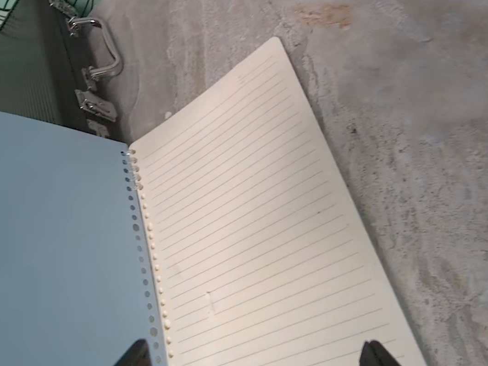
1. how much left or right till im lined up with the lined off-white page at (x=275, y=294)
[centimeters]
1.7 centimeters to the right.
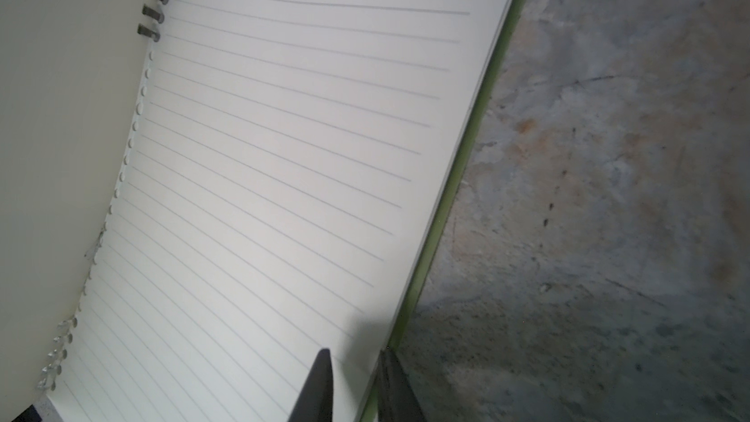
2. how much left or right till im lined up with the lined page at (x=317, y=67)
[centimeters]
1.4 centimeters to the left.
